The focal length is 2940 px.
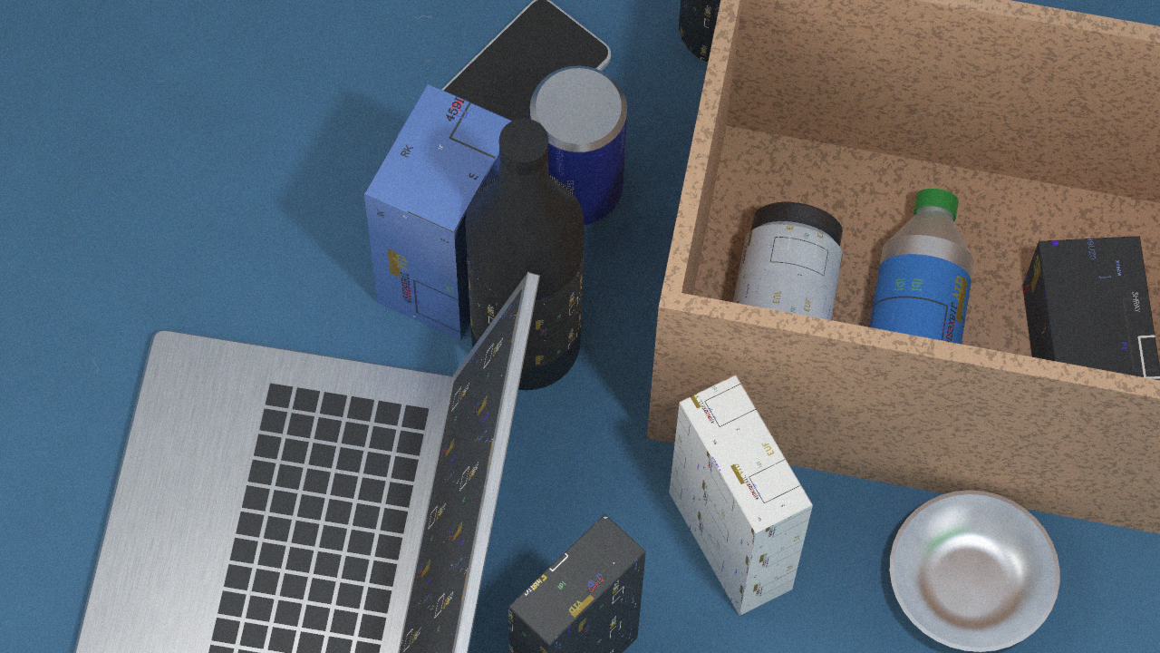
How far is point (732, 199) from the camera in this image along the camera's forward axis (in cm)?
209.1

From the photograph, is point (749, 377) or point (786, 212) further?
point (786, 212)

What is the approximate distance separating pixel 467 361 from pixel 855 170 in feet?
1.07

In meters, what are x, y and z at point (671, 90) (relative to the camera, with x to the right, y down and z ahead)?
(0.067, -0.171, 2.129)

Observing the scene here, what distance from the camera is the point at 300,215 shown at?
2.08 metres

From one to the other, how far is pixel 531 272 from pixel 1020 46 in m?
0.36

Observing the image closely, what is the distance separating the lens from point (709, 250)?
2.07m

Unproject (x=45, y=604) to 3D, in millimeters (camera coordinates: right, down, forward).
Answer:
(-357, 186, 1966)

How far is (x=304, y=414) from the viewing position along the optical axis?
200.9cm

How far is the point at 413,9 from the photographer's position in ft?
7.07

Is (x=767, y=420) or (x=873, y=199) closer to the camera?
(x=767, y=420)

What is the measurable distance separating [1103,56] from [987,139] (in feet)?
0.49

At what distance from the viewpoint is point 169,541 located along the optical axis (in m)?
1.97

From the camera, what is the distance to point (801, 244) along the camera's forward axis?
2002mm

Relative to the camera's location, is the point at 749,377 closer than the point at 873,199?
Yes

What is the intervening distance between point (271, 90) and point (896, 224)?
46.0 cm

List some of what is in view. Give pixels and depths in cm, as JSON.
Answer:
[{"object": "can", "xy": [584, 135], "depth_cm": 197.6}]

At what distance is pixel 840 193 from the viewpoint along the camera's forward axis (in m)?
2.09
